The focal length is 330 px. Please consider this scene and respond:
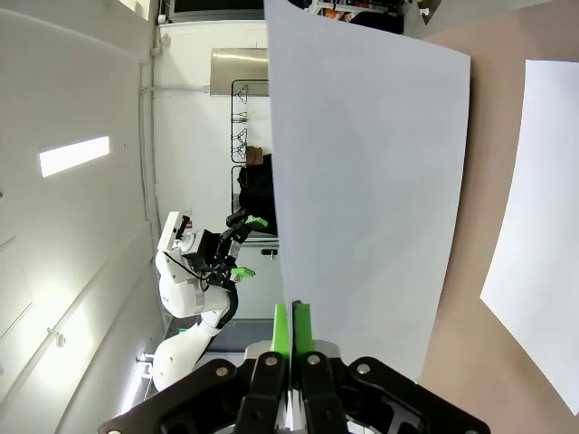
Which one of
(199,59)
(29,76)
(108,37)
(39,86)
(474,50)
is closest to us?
(474,50)

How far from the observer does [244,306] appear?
16.172ft

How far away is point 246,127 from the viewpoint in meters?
3.920

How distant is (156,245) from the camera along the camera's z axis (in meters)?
4.291

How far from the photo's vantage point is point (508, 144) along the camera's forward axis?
30.7 centimetres

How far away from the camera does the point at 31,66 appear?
143.7 centimetres

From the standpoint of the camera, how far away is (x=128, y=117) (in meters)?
3.176

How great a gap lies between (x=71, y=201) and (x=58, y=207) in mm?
186

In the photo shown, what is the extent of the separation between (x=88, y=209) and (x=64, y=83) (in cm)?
111.1

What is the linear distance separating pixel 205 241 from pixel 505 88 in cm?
53.6

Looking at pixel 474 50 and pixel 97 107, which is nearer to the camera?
pixel 474 50

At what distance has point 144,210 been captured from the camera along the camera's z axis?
3.872 metres

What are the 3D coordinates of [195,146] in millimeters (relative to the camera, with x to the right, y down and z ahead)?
(-1233, -1037, 3969)

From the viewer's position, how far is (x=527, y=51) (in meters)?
0.246

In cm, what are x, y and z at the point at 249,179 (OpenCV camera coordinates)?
(-53.5, -59.2, 401.4)

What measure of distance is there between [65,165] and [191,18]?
2580 mm

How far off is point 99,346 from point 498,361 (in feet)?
10.143

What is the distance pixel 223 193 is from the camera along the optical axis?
4.208m

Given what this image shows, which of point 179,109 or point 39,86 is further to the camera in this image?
point 179,109

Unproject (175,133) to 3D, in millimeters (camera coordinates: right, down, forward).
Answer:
(-1492, -1203, 3894)

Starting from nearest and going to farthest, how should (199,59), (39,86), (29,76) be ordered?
(29,76)
(39,86)
(199,59)

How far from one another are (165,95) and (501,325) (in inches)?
167.85

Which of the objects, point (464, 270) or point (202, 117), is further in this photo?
point (202, 117)
